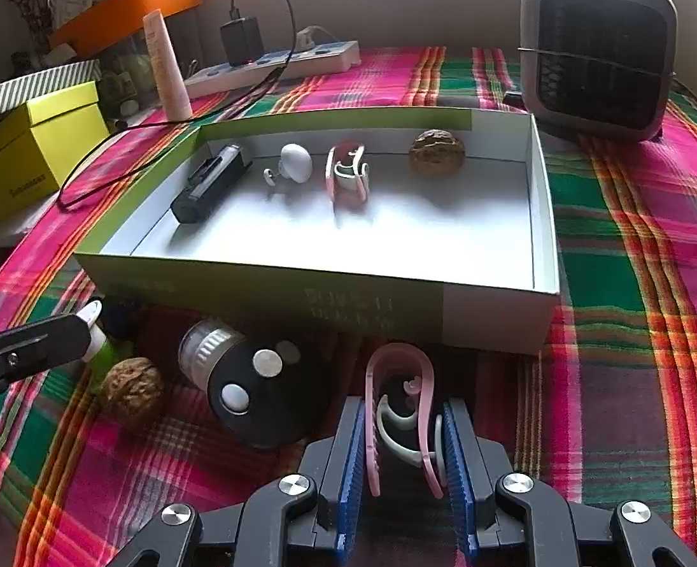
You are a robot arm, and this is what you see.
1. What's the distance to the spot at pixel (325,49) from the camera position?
The camera is 42.7 cm from the spot at pixel (325,49).
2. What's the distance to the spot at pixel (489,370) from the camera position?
13.5 cm or so.
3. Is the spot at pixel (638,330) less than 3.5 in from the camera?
no
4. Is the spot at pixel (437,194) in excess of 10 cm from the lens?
yes
